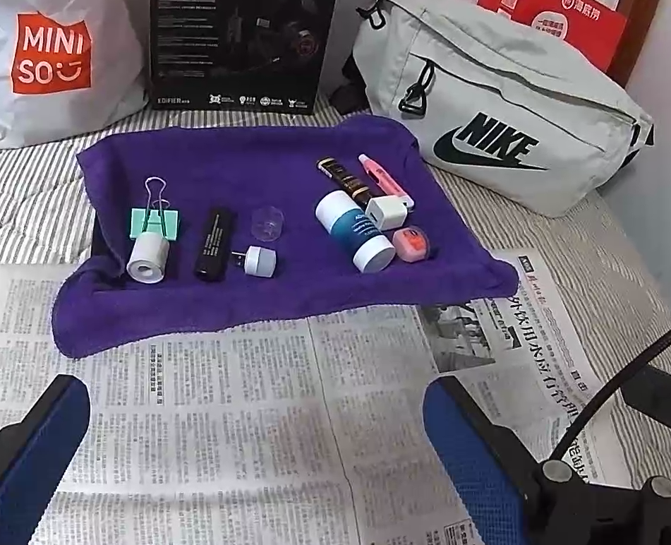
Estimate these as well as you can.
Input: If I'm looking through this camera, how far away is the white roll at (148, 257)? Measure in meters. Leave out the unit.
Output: 0.305
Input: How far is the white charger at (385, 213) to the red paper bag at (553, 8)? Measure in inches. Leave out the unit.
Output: 16.1
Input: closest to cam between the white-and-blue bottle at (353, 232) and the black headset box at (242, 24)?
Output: white-and-blue bottle
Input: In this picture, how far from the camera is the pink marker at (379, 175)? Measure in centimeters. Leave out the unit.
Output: 46.1
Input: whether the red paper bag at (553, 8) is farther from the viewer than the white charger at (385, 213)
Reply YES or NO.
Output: YES
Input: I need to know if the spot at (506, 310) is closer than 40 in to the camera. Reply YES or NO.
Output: YES
